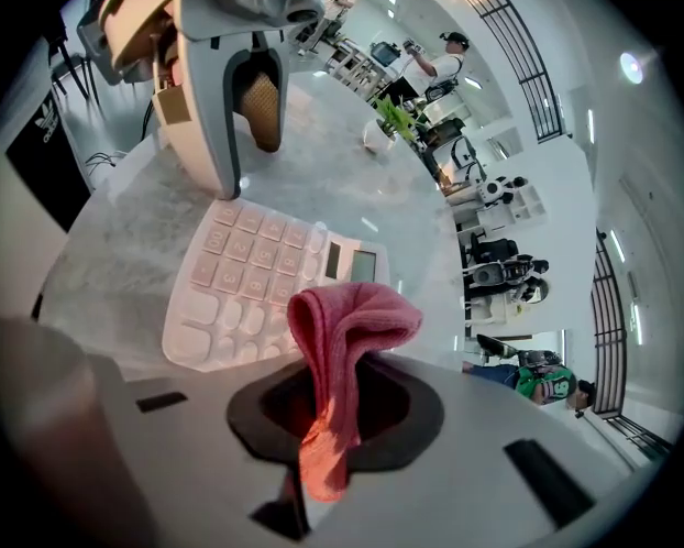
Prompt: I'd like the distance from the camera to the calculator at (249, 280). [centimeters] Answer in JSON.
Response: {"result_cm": 10.0}

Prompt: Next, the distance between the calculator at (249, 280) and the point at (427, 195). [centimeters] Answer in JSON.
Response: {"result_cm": 46.9}

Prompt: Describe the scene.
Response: A gripper holds a folded pink cloth above a pale, marbled table with a light-coloured calculator on it. Another gripper-like device is at the upper left. Behind the table is a bright white room with people, equipment and a green plant, all appearing sideways.

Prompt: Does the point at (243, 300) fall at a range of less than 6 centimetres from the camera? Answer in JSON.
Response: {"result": false}

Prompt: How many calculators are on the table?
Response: Just one

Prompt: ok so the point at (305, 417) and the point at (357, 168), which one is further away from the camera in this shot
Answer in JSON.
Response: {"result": "point at (357, 168)"}

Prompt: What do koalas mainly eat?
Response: Koalas mainly eat eucalyptus leaves.

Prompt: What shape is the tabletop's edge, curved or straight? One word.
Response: Curved

